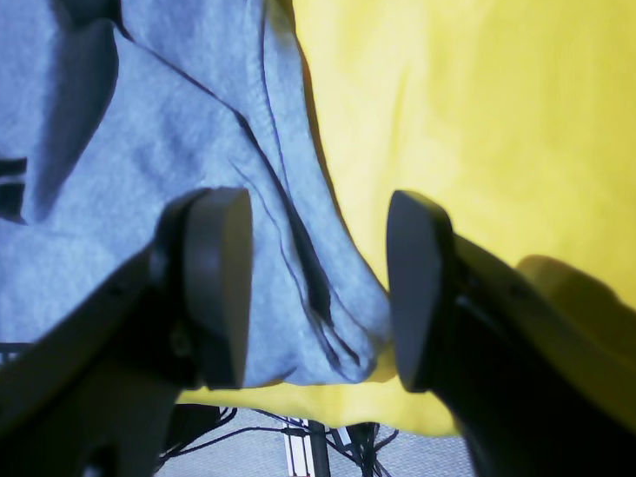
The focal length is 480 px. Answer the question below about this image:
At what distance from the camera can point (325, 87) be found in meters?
0.226

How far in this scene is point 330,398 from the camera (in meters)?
0.210

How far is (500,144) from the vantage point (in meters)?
0.205

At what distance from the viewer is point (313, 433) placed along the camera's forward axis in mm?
1030

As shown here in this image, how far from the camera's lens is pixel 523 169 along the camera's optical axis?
202mm

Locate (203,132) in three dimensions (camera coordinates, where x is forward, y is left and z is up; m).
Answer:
(0.220, 0.053, 0.049)

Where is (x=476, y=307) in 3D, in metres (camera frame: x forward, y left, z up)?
(0.080, -0.027, -0.012)

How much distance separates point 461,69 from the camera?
210mm

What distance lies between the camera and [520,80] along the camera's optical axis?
20.3cm

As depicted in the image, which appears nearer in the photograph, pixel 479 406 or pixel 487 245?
pixel 479 406

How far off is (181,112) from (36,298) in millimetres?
129

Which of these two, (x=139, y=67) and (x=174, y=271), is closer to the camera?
(x=174, y=271)

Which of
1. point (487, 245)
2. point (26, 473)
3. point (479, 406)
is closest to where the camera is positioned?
point (26, 473)

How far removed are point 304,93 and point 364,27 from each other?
42 mm

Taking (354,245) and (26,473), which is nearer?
(26,473)

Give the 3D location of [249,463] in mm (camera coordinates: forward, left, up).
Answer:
(1079, 156, -516)

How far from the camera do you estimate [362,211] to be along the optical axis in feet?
0.715

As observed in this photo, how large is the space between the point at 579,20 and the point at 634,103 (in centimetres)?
4.1

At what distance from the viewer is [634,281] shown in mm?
187

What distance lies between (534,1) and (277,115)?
0.119 m

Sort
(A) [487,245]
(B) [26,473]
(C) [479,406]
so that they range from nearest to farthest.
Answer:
(B) [26,473], (C) [479,406], (A) [487,245]

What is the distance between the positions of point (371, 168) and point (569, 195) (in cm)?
8.3

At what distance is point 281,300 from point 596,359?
5.94 inches
